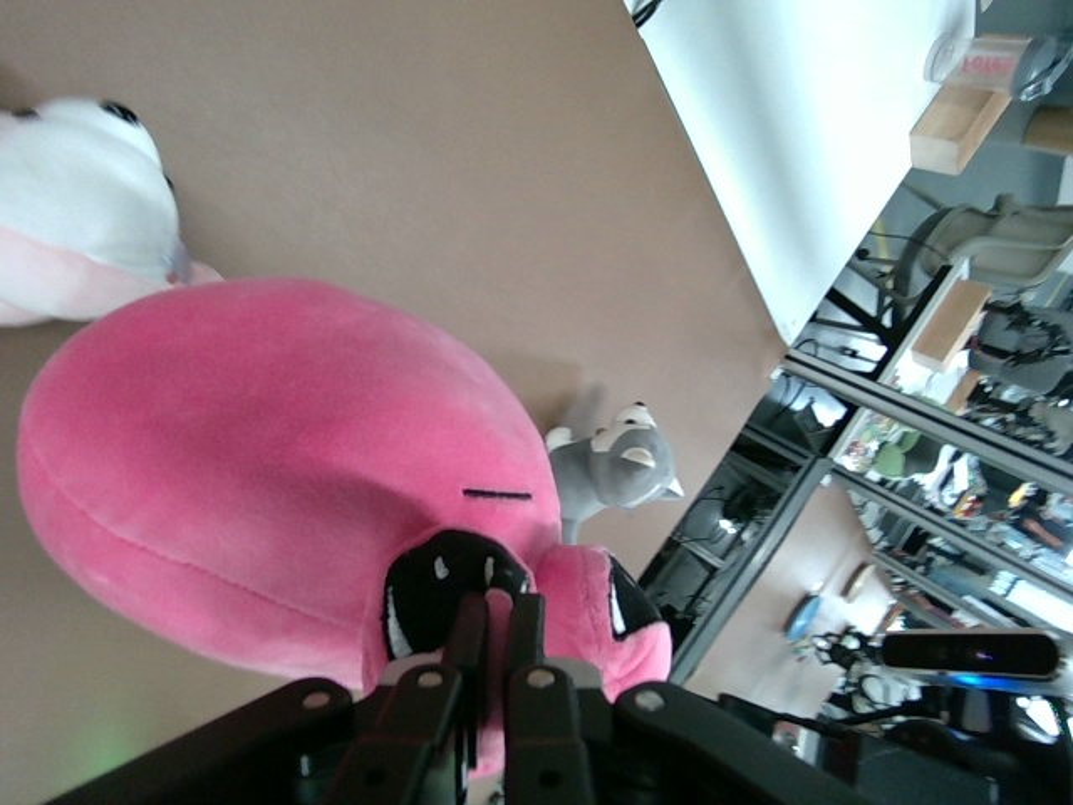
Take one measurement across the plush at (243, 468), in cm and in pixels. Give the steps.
True size ≈ 14.3 cm
Edge pixels: (18, 430), (557, 523)
Size in pixels = √((557 - 18)² + (523 - 430)²) = 547 px
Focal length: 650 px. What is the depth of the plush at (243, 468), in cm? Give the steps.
Depth = focal length · true size / size in pixels = 650 · 14.3 / 547 = 17.0 cm
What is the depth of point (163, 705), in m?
0.63
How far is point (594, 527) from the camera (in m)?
1.05
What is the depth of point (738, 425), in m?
1.26
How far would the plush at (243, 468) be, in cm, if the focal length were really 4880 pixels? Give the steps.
Depth = focal length · true size / size in pixels = 4880 · 14.3 / 547 = 127.6 cm
